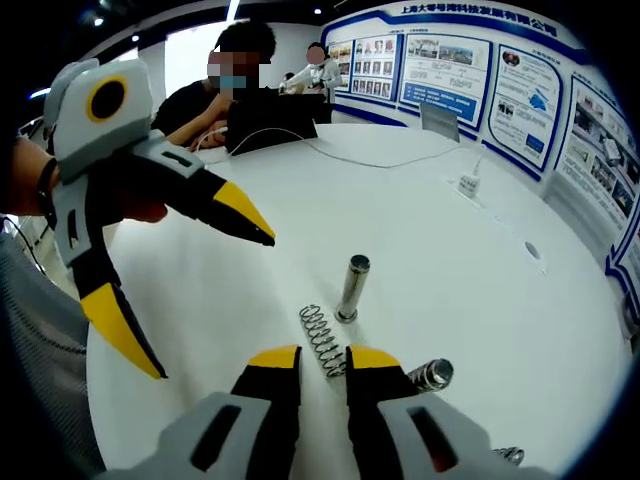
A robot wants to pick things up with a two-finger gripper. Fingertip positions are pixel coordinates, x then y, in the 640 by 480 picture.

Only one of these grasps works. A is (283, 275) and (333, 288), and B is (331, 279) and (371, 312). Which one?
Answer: B

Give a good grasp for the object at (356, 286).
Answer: [[325, 286], [377, 300]]

